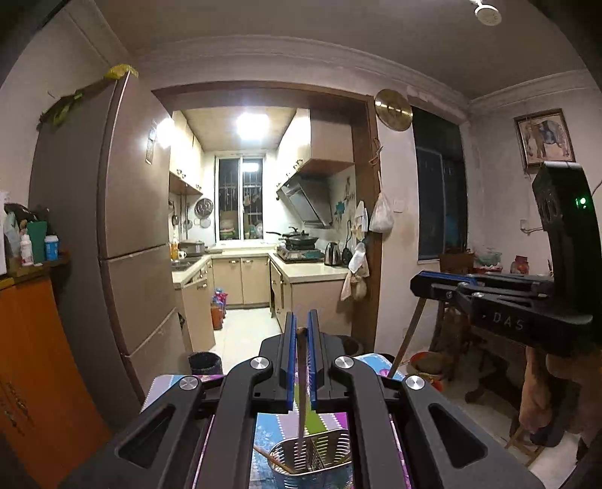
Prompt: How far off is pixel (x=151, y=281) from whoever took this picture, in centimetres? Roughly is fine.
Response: approximately 87 cm

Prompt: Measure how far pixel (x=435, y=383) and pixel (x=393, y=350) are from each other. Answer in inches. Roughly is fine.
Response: approximately 19 in

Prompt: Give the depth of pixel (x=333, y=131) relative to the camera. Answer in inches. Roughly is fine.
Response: approximately 63 in

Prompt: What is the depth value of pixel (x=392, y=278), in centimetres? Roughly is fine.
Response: approximately 156 cm

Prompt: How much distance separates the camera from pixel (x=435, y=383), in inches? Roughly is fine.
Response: approximately 48 in

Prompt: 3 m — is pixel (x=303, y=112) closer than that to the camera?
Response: yes

